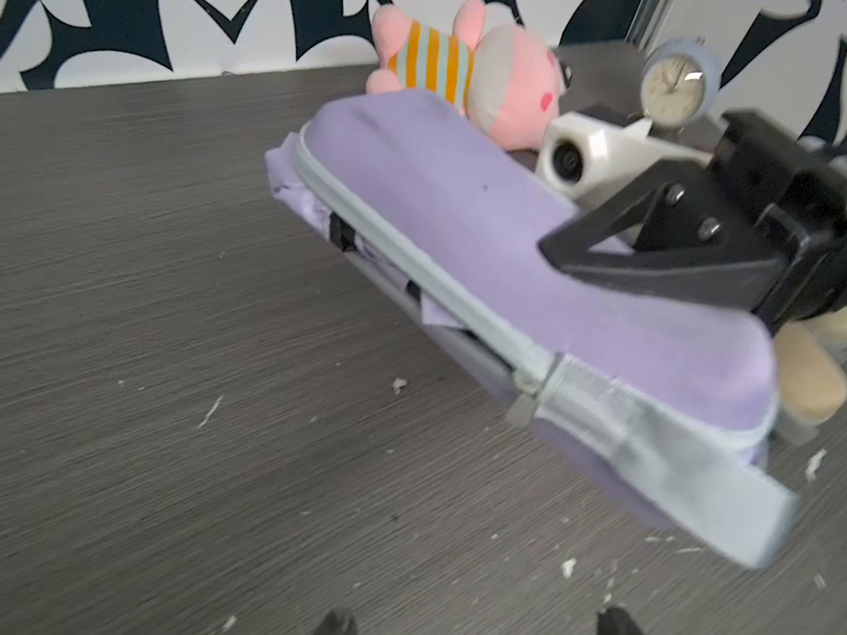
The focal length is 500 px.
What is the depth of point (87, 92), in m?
0.443
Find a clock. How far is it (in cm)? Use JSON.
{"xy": [682, 68], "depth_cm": 55.7}
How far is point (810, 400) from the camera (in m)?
0.381
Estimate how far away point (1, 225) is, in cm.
35.1
